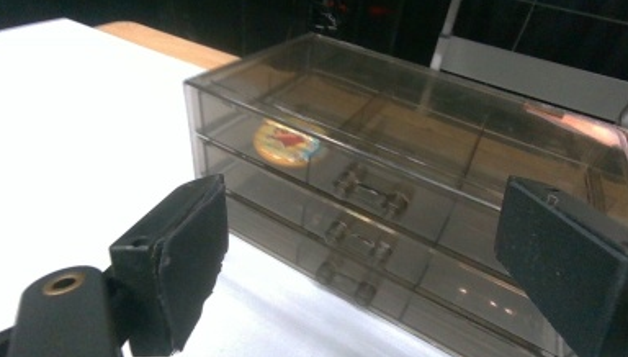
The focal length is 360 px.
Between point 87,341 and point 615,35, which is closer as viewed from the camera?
point 87,341

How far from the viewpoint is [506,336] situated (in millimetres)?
168

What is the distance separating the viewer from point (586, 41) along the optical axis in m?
1.39

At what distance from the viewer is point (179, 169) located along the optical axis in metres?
0.29

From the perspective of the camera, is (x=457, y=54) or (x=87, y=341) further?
(x=457, y=54)

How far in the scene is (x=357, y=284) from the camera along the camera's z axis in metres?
0.20

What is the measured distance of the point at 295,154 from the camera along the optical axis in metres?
0.18

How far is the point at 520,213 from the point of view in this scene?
85 mm

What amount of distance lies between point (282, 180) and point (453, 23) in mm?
1515

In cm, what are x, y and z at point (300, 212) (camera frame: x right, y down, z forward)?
(-0.8, 1.9, 20.2)

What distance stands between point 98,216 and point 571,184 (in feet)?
1.03

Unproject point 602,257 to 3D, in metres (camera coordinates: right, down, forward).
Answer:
(0.053, 0.015, 0.063)

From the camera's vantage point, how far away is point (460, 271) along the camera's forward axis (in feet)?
0.54

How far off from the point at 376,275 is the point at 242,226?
95 mm

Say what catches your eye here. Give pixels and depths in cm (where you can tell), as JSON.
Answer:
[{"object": "small clear handle", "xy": [372, 195]}, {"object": "round sticker", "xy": [288, 143], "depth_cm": 18.2}, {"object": "smoky clear plastic drawer box", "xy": [406, 202]}]

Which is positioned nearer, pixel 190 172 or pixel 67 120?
pixel 190 172

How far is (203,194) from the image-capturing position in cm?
8.4

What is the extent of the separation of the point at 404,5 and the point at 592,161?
1541mm
